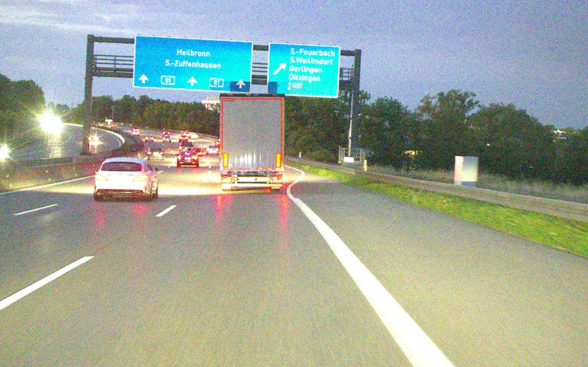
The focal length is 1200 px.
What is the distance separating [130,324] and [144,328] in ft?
0.61

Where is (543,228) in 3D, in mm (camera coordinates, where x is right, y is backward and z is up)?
(4686, -22587, -834)

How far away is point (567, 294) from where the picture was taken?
534 inches

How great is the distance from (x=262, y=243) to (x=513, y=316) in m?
9.74

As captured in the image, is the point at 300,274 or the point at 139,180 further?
the point at 139,180

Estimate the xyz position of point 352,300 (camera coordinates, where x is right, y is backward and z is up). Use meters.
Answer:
(0.62, -12.80, -1.23)

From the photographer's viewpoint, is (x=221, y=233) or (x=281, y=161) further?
(x=281, y=161)

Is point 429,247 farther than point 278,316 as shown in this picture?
Yes

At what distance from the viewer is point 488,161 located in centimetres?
3856

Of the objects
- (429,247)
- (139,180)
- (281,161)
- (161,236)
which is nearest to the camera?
(429,247)

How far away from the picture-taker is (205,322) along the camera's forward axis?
11.1 meters

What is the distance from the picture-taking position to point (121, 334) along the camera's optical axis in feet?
33.6

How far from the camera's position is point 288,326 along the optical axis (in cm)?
1090

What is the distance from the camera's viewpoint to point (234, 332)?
34.5ft

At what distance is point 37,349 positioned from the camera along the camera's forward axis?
966 centimetres

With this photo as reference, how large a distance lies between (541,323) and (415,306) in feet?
5.23

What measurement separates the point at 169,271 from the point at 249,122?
99.1 feet

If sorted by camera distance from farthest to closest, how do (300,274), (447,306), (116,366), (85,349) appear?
(300,274) > (447,306) > (85,349) > (116,366)

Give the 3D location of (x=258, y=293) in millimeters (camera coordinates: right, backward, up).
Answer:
(-402, -13617, -1229)

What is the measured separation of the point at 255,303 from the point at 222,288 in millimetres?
1413

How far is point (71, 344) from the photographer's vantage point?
9.93 metres

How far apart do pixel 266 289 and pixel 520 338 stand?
4299 mm

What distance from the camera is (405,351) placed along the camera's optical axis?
9.55m
